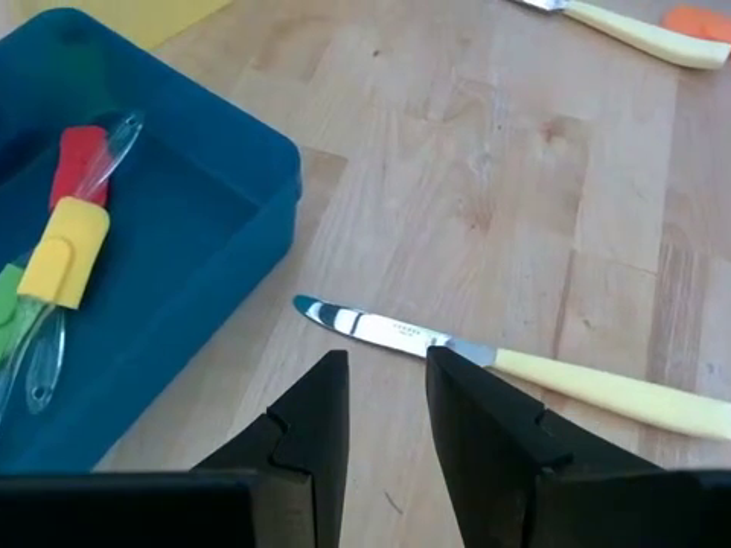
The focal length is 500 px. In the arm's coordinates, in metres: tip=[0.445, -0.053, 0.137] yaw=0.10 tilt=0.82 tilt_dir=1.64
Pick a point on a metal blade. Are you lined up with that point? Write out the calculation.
Metal blade: pixel (372, 328)
Spot straight below the gripper: (351, 452)
Error right in the picture ≈ 0.011 m
Error up in the picture ≈ 0.060 m
Picture right, in the arm's axes = (cos(yaw), sin(yaw)) = (cos(0.10), sin(0.10)) = (0.995, 0.100)
Picture up, in the arm's axes = (-sin(yaw), cos(yaw)) = (-0.100, 0.995)
Move = error right × picture right + error up × picture up = 0.011 × (0.995, 0.100) + 0.060 × (-0.100, 0.995) = (0.005, 0.061) m
Goal = tip + move = (0.445, -0.053) + (0.005, 0.061) = (0.450, 0.008) m
Distance to move = √(0.005² + 0.061²) = 0.061 m
Lined up (within 0.02 m)? 0.061 ≥ 0.02, so no
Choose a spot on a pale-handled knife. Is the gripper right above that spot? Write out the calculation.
Pale-handled knife: pixel (660, 405)
Spot straight below the gripper: (351, 452)
Error right in the picture ≈ 0.144 m
Error up in the picture ≈ 0.018 m
Picture right, in the arm's axes = (cos(yaw), sin(yaw)) = (cos(0.10), sin(0.10)) = (0.995, 0.100)
Picture up, in the arm's axes = (-sin(yaw), cos(yaw)) = (-0.100, 0.995)
Move = error right × picture right + error up × picture up = 0.144 × (0.995, 0.100) + 0.018 × (-0.100, 0.995) = (0.141, 0.032) m
Goal = tip + move = (0.445, -0.053) + (0.141, 0.032) = (0.586, -0.021) m
Distance to move = √(0.141² + 0.032²) = 0.145 m
Lined up (within 0.02 m)? 0.145 ≥ 0.02, so no
